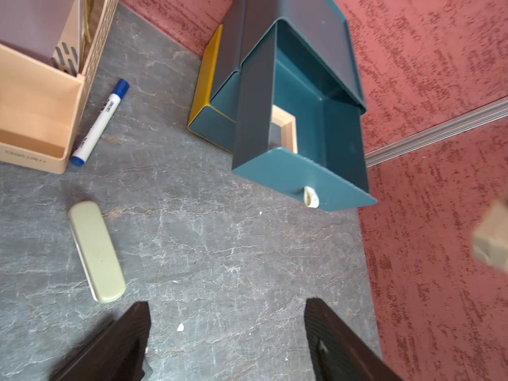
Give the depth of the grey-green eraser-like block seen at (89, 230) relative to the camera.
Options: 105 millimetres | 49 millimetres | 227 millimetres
227 millimetres
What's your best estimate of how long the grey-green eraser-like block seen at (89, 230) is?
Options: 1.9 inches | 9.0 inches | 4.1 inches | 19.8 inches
4.1 inches
